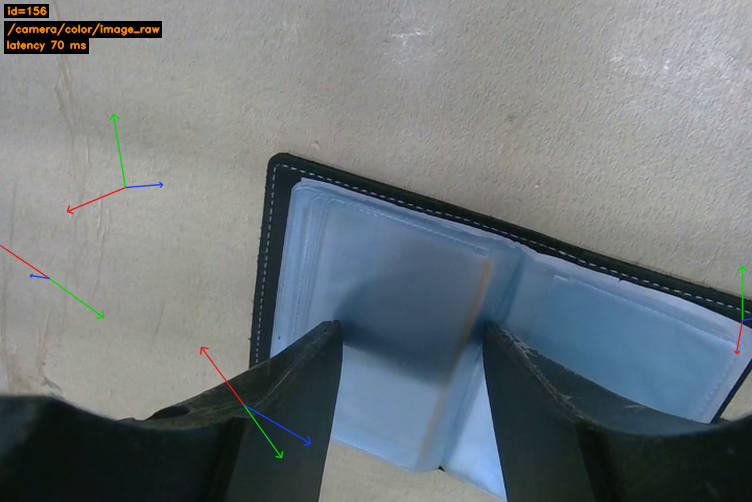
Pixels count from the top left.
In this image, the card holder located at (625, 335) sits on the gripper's right.
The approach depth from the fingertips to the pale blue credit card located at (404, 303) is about 0.005 m.
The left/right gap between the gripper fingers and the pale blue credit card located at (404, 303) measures 0.002 m to the left.
